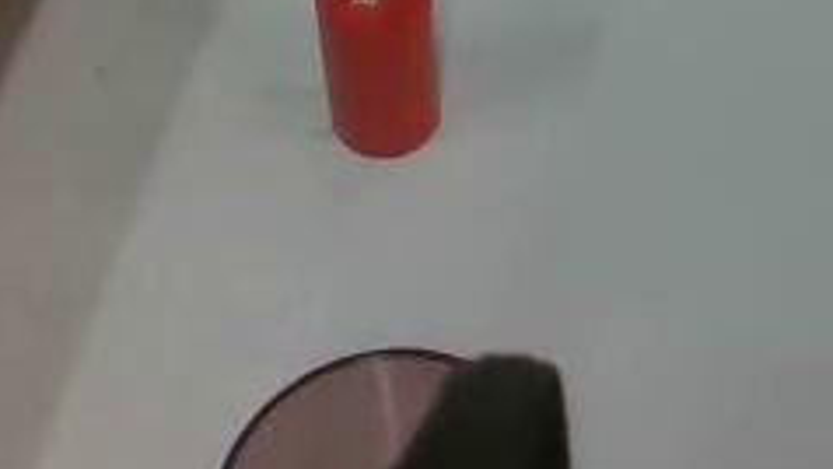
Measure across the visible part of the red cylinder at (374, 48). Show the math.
Actual span ≈ 2.8 cm
Edge pixels: (323, 53), (435, 44)
Apparent span = √((435 - 323)² + (53 - 44)²) = 112 px
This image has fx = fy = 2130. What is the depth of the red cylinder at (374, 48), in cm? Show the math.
Depth = focal length · actual span / apparent span = 2130 · 2.8 / 112 = 53.2 cm
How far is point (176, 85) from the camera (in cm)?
58.4
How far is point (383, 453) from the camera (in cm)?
43.8
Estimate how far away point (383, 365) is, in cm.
43.0
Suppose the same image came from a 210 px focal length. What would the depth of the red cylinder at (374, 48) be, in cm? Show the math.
Depth = focal length · actual span / apparent span = 210 · 2.8 / 112 = 5.2 cm
